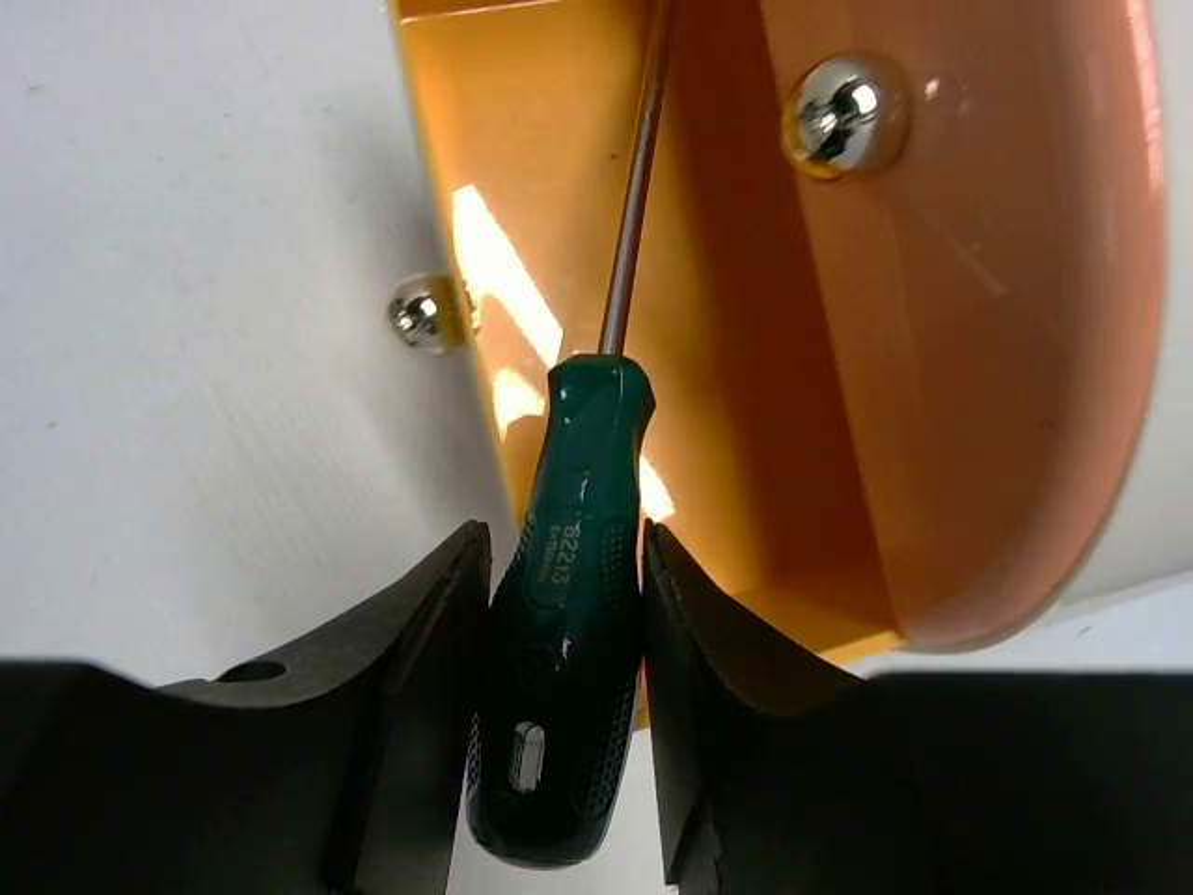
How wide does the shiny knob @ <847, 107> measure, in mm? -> Approximately 24 millimeters.
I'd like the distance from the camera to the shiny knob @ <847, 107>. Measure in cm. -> Its depth is about 14 centimeters.
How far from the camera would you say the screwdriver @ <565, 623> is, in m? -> The screwdriver @ <565, 623> sits about 0.12 meters away.
